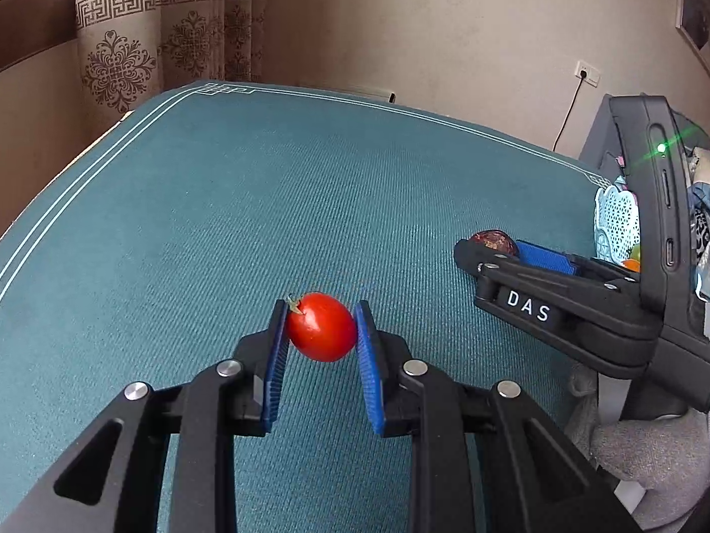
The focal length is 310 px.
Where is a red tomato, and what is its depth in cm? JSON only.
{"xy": [321, 326], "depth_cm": 10.6}
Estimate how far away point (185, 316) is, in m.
0.155
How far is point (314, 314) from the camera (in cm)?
10.8
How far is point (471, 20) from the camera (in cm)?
94.8
